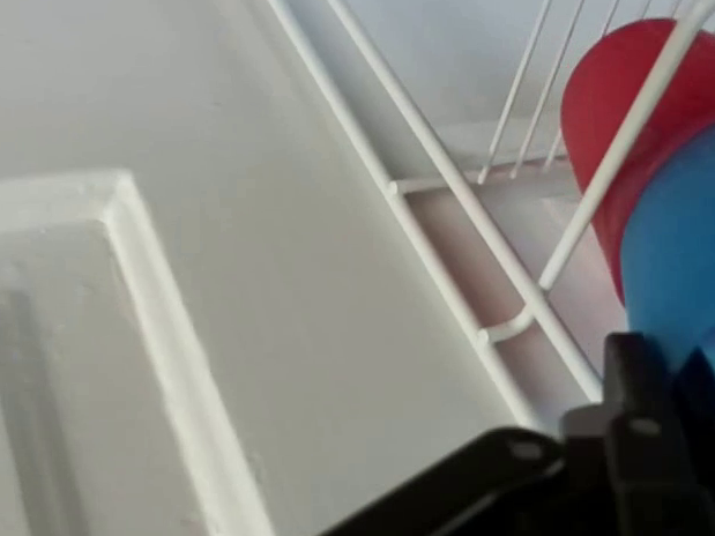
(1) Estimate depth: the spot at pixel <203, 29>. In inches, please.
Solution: 13.0in.
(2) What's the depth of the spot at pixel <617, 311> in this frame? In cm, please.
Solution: 26.8cm.
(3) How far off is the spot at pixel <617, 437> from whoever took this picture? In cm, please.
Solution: 11.8cm.
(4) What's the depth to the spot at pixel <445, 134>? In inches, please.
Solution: 12.5in.
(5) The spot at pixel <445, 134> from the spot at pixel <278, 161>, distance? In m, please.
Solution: 0.066m.
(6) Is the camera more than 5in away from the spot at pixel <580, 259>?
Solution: Yes.
